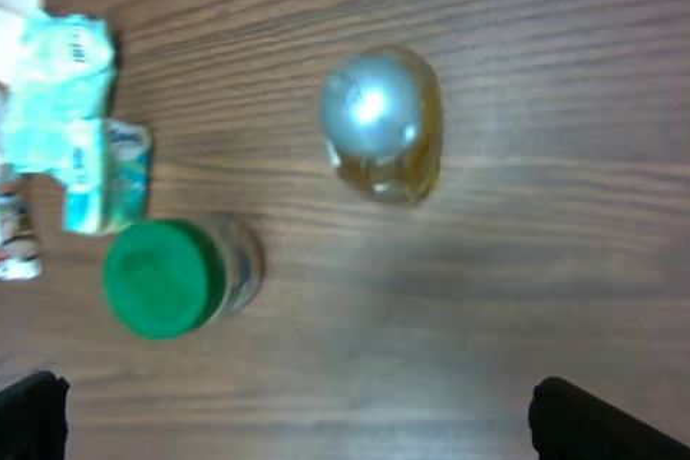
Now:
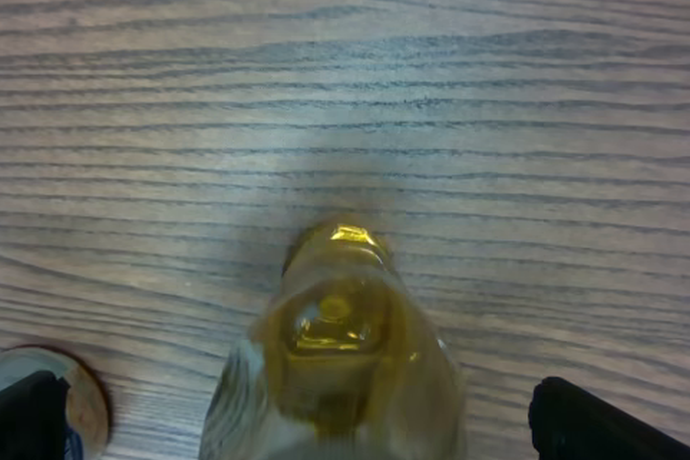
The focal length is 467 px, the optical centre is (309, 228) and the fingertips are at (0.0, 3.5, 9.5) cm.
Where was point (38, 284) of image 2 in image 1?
[211, 177]
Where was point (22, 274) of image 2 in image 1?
[202, 172]
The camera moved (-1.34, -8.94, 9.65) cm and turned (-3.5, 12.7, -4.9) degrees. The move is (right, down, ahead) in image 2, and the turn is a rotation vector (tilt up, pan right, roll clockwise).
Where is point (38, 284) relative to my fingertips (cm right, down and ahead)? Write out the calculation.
Match in image 1: (211, 177)
Lens distortion: small
Without the rotation = (211, 177) rotated by (3.5, -12.7, 4.9) degrees = (101, 129)
Disparity in y = 129 - 284 = -155 px
Pixels from centre = 129 - 228 = -99 px
Depth = (focal length × move down - pixels from centre × move ahead) / disparity = (467 × (-8.94) - (-99) × 9.65) / (-155) = (-4174.98 - (-955.35)) / (-155) = -3219.63 / (-155) = 20.8 cm
Right of the camera = (x - centre x) × depth / focal length = (38 - 309) × 20.8 / 467 = -12.1 cm
Down from the camera = (y - centre y) × depth / focal length = (284 - 228) × 20.8 / 467 = 2.5 cm
Offset = (right, down, depth) - fingertips = (-12.1, 2.5, 20.8) - (0.0, 3.5, 9.5) = (-12.1, -1.0, 11.3) cm
Is that point where the fingertips would close? no
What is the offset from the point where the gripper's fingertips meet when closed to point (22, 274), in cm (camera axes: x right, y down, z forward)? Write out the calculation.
Match in image 1: (202, 172)
Lens distortion: small
Without the rotation = (202, 172) rotated by (3.5, -12.7, 4.9) degrees = (91, 123)
Disparity in y = 123 - 274 = -151 px
Pixels from centre = 123 - 228 = -105 px
Depth = (focal length × move down - pixels from centre × move ahead) / disparity = (467 × (-8.94) - (-105) × 9.65) / (-151) = (-4174.98 - (-1013.25)) / (-151) = -3161.73 / (-151) = 20.9 cm
Right of the camera ≈ -13.0 cm
Down from the camera ≈ 2.1 cm
Offset = (right, down, depth) - fingertips = (-13.0, 2.1, 20.9) - (0.0, 3.5, 9.5) = (-13.0, -1.4, 11.4) cm
Is that point where the fingertips would close? no
